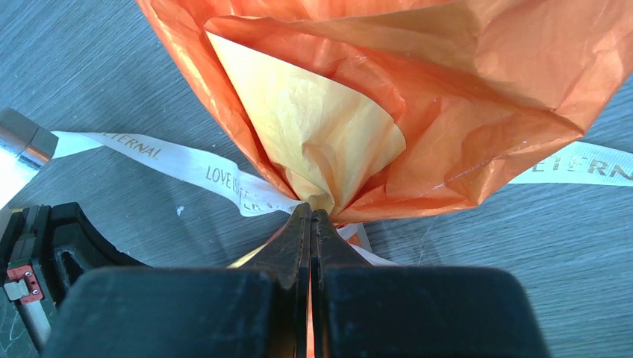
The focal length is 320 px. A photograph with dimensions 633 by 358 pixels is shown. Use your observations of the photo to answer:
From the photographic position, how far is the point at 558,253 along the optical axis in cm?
18.1

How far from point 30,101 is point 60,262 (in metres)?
0.237

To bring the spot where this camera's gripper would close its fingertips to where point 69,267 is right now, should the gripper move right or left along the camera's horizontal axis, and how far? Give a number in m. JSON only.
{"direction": "left", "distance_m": 0.121}

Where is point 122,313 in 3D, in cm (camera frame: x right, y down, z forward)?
(-2.0, 1.3, 3.2)

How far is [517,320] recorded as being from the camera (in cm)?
3.2

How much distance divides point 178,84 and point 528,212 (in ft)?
0.820

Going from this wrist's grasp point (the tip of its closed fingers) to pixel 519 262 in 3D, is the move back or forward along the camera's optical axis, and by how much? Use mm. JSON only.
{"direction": "forward", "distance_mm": 40}

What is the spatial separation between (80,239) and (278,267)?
143 millimetres

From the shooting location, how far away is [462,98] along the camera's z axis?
0.496 feet

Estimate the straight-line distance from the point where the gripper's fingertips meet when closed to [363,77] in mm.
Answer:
71

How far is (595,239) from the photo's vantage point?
0.570 feet

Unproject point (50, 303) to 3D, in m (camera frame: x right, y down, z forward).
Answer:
(-0.126, 0.058, 0.150)

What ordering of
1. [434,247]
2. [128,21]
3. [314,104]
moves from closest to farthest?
[314,104] < [434,247] < [128,21]

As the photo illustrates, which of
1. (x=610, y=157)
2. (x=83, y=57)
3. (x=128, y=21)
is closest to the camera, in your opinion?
(x=610, y=157)

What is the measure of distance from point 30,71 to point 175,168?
180mm

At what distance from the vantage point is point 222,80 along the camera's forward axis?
157 millimetres

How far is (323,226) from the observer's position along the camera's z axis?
117 mm

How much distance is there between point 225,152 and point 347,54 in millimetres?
128

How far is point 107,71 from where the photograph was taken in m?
0.263

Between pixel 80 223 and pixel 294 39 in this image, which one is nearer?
pixel 294 39

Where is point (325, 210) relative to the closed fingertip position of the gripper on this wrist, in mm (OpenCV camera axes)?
(6, -3, -8)

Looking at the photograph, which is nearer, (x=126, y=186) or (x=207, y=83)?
(x=207, y=83)

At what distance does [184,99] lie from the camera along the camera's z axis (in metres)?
0.243

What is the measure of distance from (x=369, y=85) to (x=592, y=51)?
0.317 ft

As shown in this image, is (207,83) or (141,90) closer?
(207,83)

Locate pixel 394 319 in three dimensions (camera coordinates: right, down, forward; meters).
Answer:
(0.008, 0.014, 0.032)

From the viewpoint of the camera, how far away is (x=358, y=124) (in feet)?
0.473
